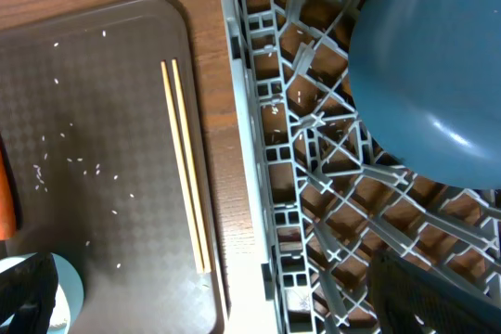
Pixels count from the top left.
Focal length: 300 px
the carrot at pixel (1, 223) side relative to gripper (left/right) = left
forward reach from the gripper tips to the carrot at pixel (1, 223) (inches) = 9.0
